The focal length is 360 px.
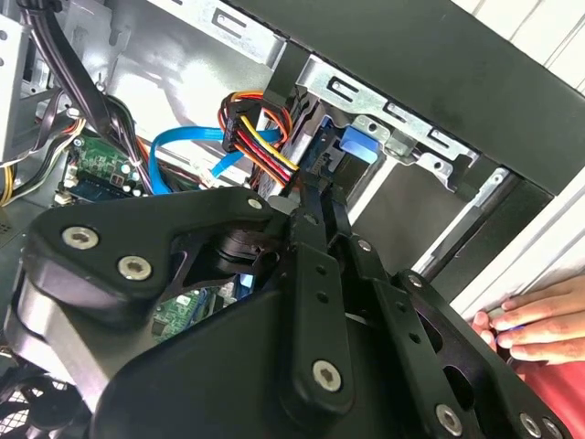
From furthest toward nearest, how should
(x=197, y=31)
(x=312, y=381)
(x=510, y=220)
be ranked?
(x=197, y=31) > (x=510, y=220) > (x=312, y=381)

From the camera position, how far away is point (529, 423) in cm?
8.0

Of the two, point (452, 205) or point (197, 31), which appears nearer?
point (452, 205)

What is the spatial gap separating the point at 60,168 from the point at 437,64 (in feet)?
1.055

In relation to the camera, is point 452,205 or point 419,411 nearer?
point 419,411

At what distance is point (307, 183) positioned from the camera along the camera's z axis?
0.503 ft

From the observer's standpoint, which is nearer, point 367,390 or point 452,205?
point 367,390

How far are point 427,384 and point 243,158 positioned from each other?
263 millimetres

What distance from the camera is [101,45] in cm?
22.8

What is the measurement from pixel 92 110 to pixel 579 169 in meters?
0.232

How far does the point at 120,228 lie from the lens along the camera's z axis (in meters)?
0.079

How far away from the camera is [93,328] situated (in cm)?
6.9

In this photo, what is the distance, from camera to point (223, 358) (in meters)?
0.067

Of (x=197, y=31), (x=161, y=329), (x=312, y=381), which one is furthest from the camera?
(x=161, y=329)

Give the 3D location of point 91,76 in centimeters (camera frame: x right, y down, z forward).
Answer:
(-13.1, -9.3, 23.7)

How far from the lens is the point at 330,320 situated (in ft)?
0.258

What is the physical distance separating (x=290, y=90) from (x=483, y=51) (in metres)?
0.070

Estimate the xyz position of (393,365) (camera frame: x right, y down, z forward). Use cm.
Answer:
(2.3, 3.3, 8.0)

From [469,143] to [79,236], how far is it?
139 mm

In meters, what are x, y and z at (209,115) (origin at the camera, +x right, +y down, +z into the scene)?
(-0.070, -0.087, 0.311)

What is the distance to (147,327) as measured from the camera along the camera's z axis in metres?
0.074

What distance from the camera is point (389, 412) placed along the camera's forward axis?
0.073 metres

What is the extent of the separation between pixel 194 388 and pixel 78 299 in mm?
29
